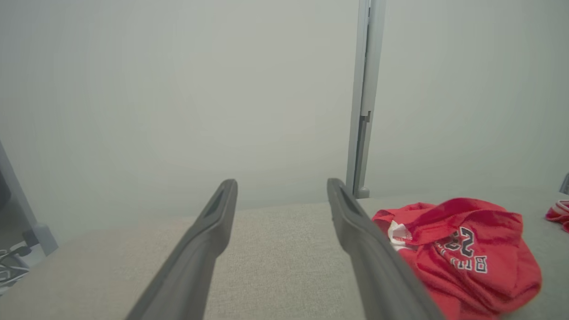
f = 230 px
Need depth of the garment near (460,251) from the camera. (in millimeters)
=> 221 mm
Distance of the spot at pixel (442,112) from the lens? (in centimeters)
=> 72.2 cm
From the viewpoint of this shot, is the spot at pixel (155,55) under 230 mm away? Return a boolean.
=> False
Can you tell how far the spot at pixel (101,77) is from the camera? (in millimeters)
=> 543 mm
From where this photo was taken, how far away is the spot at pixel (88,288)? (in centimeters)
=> 27.9 cm
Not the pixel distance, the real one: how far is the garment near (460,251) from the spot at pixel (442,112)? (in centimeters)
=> 65.2 cm
